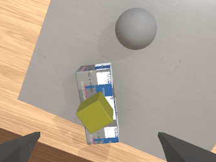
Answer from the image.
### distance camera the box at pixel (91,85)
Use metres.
Approximately 0.19 m.

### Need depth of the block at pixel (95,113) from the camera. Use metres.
Approximately 0.17 m.

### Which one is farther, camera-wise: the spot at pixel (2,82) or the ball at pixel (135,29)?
The spot at pixel (2,82).

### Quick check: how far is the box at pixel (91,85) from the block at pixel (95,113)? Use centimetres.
Approximately 3 cm.

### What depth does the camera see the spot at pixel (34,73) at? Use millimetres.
Approximately 224 mm.

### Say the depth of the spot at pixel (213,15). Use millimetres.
Approximately 191 mm.

